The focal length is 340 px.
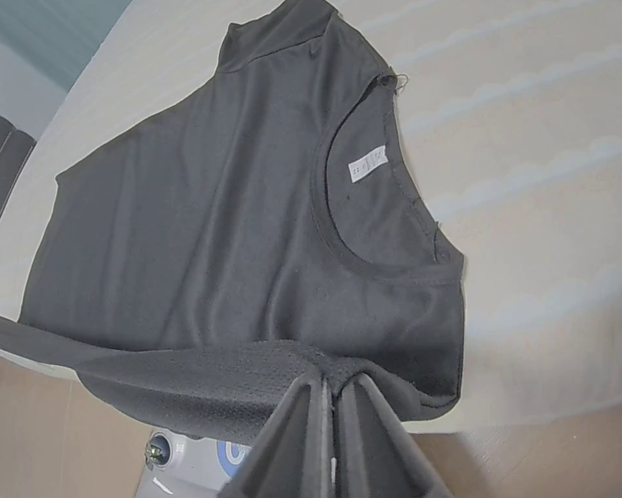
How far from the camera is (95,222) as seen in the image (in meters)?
0.415

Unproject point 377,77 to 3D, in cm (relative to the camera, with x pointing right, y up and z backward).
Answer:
(5.7, 14.4, -25.9)

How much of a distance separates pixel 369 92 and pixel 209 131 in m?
0.187

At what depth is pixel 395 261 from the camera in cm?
20.6

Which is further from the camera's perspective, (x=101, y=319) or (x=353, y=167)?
(x=101, y=319)

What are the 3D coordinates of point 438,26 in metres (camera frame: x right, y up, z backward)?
(0.120, 0.205, -0.261)

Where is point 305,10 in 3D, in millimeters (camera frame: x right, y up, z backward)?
(-9, 284, -344)

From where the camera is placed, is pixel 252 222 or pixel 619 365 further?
pixel 252 222

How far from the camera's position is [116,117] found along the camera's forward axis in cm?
54.3

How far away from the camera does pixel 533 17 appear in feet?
0.703

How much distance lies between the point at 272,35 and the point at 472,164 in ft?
0.969

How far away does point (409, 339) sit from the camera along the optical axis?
0.613 ft

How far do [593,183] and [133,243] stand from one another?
1.344ft

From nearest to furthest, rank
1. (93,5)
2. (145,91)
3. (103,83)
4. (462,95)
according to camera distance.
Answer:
(462,95)
(145,91)
(103,83)
(93,5)

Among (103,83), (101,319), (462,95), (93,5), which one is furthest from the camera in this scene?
(93,5)

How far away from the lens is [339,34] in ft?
1.001

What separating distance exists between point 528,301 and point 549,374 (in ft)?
0.134

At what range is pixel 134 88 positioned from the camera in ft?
1.838

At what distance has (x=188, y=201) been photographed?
324mm

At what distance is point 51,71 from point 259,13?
2.414m

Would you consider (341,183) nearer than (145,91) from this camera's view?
Yes

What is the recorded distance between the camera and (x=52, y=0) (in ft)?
4.406

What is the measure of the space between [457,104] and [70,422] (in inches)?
54.62
